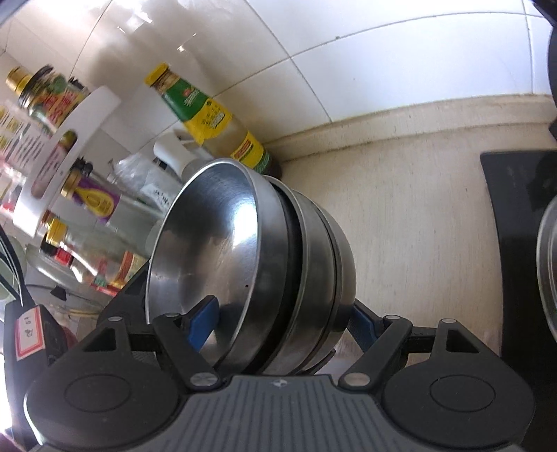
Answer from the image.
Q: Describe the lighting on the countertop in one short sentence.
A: Rows of small bright reflections from a light run across the countertop.
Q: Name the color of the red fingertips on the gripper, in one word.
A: Blue
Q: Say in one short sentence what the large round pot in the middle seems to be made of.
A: It seems to be made of shiny metal, likely stainless steel.
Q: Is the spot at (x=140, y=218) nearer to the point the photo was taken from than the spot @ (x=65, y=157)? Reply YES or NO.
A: NO
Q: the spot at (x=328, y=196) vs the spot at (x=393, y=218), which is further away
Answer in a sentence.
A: Measured from the camera, the farther of the spot at (x=328, y=196) and the spot at (x=393, y=218) is the spot at (x=328, y=196).
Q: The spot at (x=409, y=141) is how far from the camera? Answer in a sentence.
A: From the lens, the spot at (x=409, y=141) is about 32.9 cm away.
